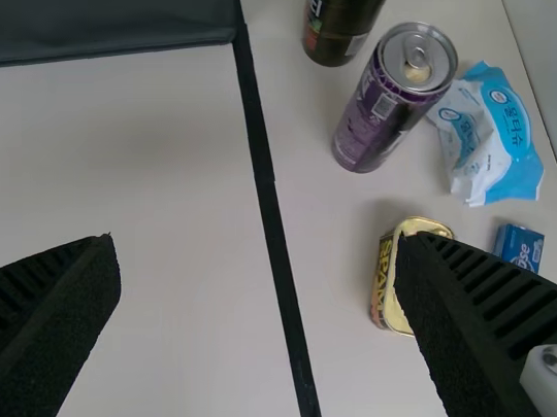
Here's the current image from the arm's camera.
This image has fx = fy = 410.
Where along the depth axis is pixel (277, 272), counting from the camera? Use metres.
about 0.375 metres

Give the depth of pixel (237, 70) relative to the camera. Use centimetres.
about 42.5 centimetres

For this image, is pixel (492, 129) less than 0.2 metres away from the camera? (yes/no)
no

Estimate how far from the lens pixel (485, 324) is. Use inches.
about 3.0 inches

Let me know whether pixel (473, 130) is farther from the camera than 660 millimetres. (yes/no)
no

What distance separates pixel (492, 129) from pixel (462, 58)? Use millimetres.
about 141 millimetres

